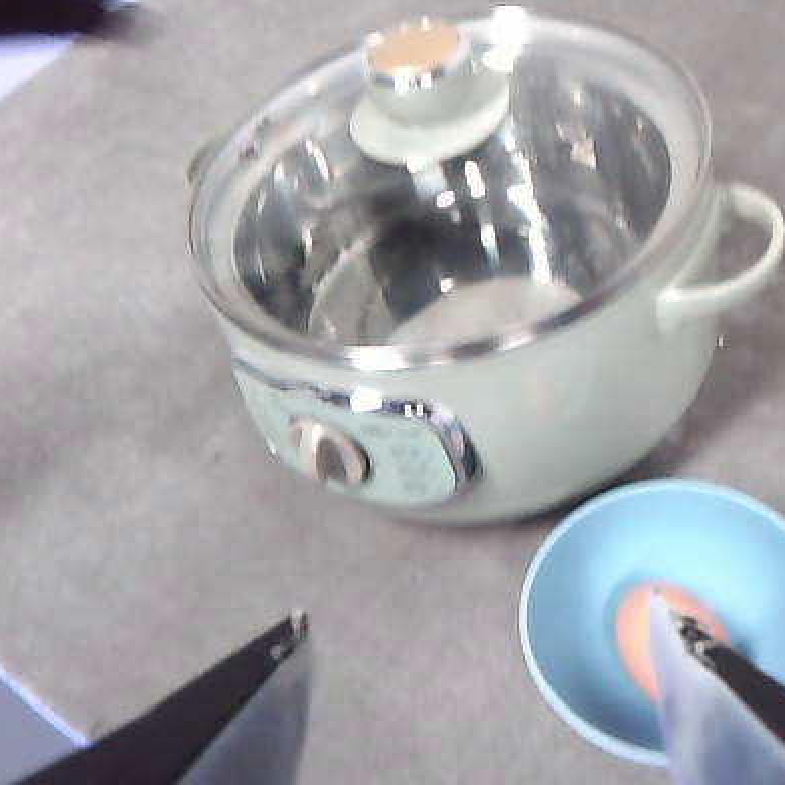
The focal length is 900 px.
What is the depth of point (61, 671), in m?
0.451
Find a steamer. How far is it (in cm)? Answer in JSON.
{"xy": [494, 413], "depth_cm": 36.4}
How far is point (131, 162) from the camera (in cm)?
71.1
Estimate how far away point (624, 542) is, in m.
0.398
